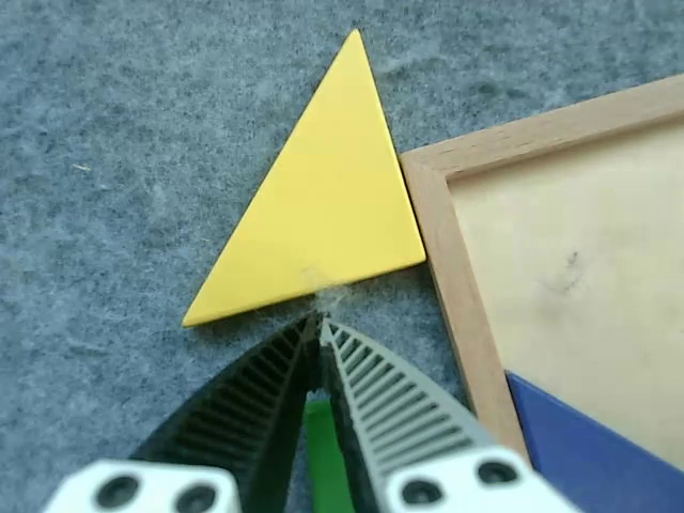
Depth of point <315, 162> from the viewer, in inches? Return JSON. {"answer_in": 5.2}
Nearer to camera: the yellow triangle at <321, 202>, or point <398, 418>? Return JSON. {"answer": "point <398, 418>"}
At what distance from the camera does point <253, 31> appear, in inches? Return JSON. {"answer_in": 5.7}
